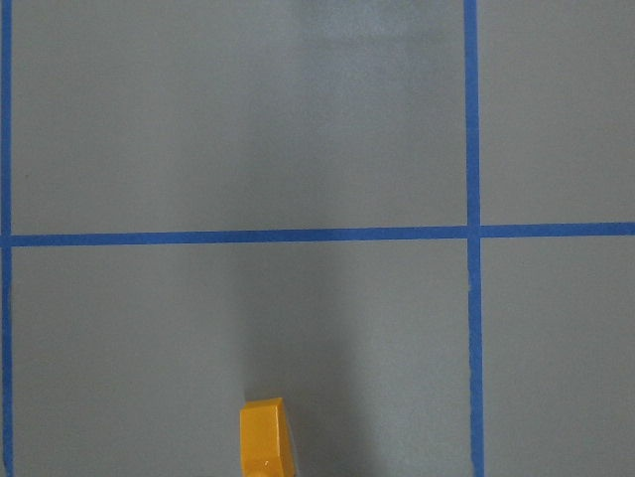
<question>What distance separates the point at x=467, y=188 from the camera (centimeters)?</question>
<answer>Approximately 36.3 cm.</answer>
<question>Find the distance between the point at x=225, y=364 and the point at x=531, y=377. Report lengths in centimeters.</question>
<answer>My estimate is 24.5 cm.</answer>
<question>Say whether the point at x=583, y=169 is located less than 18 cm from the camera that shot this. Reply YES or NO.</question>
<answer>NO</answer>
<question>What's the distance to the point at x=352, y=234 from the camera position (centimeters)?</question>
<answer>Estimated at 37.2 cm.</answer>
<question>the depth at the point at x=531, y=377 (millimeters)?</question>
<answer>Roughly 358 mm.</answer>
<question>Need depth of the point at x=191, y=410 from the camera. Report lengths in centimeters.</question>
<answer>The depth is 38.6 cm.</answer>
